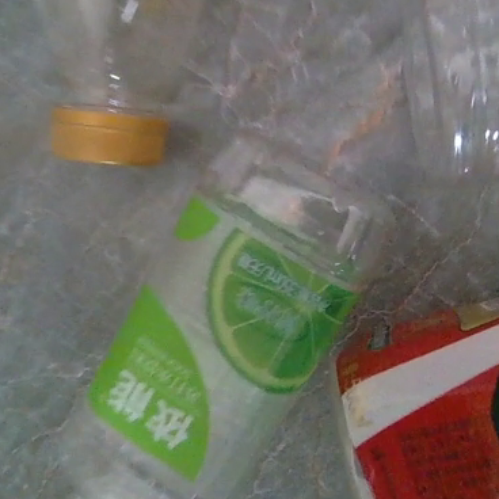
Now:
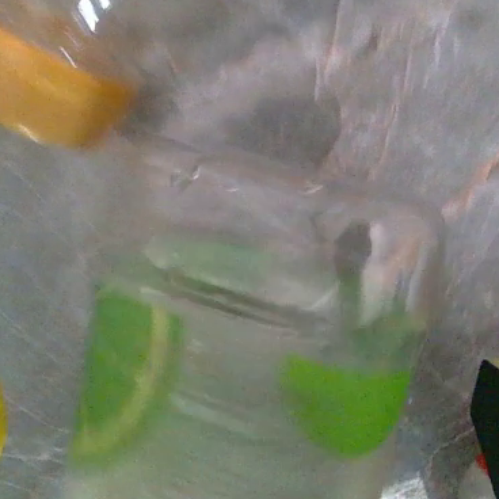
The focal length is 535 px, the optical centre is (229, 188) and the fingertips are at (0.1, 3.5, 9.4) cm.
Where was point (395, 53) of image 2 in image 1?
[268, 81]
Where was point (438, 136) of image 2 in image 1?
[303, 130]
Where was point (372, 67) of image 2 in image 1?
[254, 91]
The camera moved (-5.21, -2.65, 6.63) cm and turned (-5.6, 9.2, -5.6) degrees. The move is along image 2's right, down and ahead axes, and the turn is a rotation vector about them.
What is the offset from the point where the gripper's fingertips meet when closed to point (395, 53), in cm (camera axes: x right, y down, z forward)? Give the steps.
Match in image 1: (268, 81)
Lens distortion: small
Corrected for the turn = (268, 81) rotated by (5.6, -9.2, 5.6) degrees = (195, 26)
Disparity in x = 195 - 395 = -200 px
Pixels from centre = 195 - 229 = -34 px
Depth = (focal length · move right - pixels from centre · move ahead) / disparity = (535 · (-5.21) - (-34) · 6.63) / (-200) = (-2787.35 - (-225.42)) / (-200) = -2561.93 / (-200) = 12.8 cm
Right of the camera = (x - centre x) · depth / focal length = (395 - 229) · 12.8 / 535 = 4.0 cm
Down from the camera = (y - centre y) · depth / focal length = (53 - 188) · 12.8 / 535 = -3.2 cm
Offset = (right, down, depth) - fingertips = (4.0, -3.2, 12.8) - (0.1, 3.5, 9.4) = (3.9, -6.7, 3.4) cm
If I closed now, would that point be between the fingertips? no
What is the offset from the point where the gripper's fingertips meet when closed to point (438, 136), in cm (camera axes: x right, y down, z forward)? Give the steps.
Match in image 1: (303, 130)
Lens distortion: small
Corrected for the turn = (303, 130) rotated by (5.6, -9.2, 5.6) degrees = (225, 81)
Disparity in x = 225 - 438 = -213 px
Pixels from centre = 225 - 229 = -4 px
Depth = (focal length · move right - pixels from centre · move ahead) / disparity = (535 · (-5.21) - (-4) · 6.63) / (-213) = (-2787.35 - (-26.52)) / (-213) = -2760.83 / (-213) = 13.0 cm
Right of the camera = (x - centre x) · depth / focal length = (438 - 229) · 13.0 / 535 = 5.1 cm
Down from the camera = (y - centre y) · depth / focal length = (136 - 188) · 13.0 / 535 = -1.3 cm
Offset = (right, down, depth) - fingertips = (5.1, -1.3, 13.0) - (0.1, 3.5, 9.4) = (5.0, -4.8, 3.6) cm
If I closed now, would that point be between the fingertips? no
